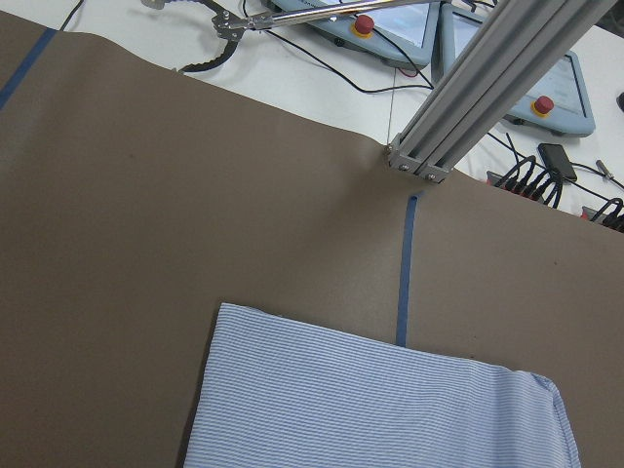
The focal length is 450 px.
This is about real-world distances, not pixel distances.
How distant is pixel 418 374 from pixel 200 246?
8.70 inches

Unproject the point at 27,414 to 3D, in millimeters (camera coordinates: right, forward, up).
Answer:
(-190, 302, -119)

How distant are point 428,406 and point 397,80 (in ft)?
1.756

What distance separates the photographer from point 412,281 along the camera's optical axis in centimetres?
44.5

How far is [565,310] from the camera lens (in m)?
0.488

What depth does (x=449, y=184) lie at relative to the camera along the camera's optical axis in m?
0.519

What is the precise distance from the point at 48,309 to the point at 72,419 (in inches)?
3.23

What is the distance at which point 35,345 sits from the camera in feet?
1.055

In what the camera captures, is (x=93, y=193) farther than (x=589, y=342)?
No

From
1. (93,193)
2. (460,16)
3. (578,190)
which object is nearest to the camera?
(93,193)

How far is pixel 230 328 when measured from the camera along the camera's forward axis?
367 mm

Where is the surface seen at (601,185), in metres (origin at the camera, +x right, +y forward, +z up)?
(0.493, 0.773, 0.087)

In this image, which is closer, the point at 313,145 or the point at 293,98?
the point at 313,145

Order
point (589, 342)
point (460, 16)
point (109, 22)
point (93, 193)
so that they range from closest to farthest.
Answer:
point (93, 193), point (589, 342), point (109, 22), point (460, 16)

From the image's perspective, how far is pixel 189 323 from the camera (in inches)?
14.24

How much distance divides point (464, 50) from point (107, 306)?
0.363m

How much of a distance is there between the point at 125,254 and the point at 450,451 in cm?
31.3

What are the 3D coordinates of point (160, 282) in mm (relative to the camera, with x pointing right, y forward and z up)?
(-124, 369, -37)

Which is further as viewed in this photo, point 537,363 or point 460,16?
point 460,16

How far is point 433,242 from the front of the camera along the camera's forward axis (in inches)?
18.69

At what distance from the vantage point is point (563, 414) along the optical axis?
403 millimetres

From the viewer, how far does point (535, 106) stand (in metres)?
0.755

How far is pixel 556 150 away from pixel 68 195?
726 millimetres
